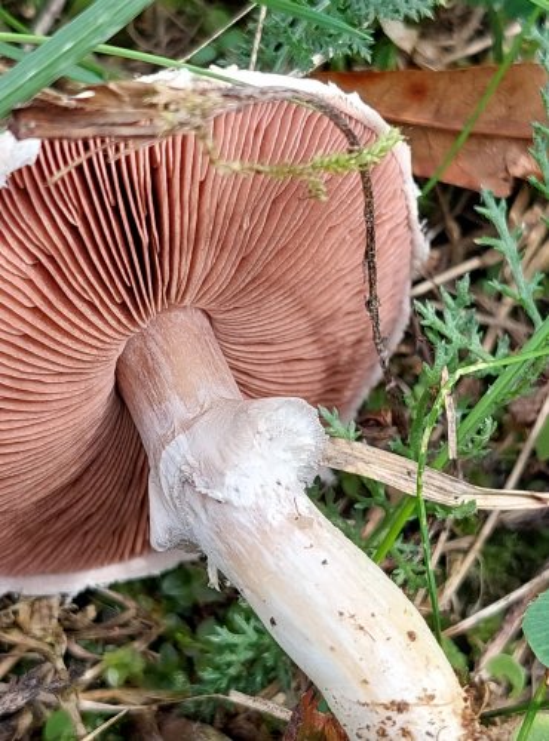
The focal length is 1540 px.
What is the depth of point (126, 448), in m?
0.261
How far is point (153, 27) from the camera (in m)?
0.271
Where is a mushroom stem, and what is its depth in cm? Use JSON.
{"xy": [281, 535], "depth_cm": 21.7}
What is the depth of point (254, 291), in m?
0.237
